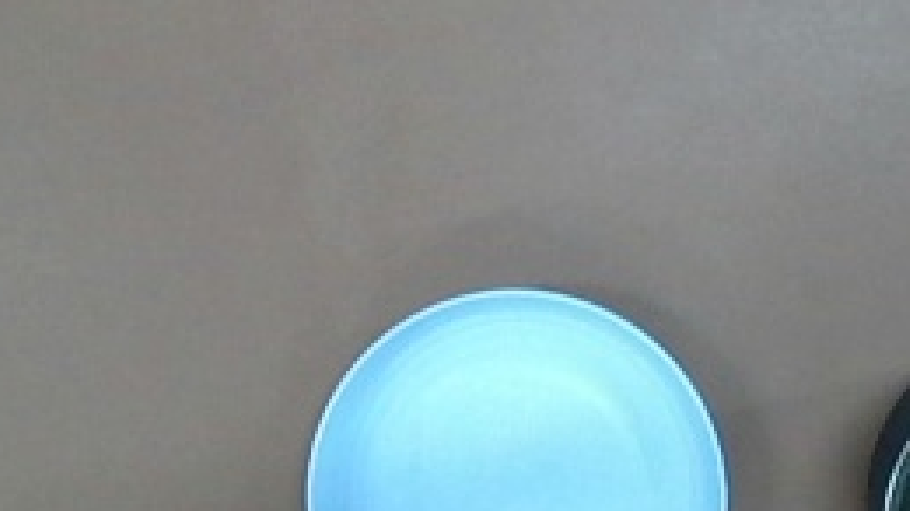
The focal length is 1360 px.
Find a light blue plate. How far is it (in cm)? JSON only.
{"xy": [512, 470], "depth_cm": 66.6}
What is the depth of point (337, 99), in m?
0.65
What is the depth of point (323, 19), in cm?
64.8
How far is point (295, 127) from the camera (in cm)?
65.4
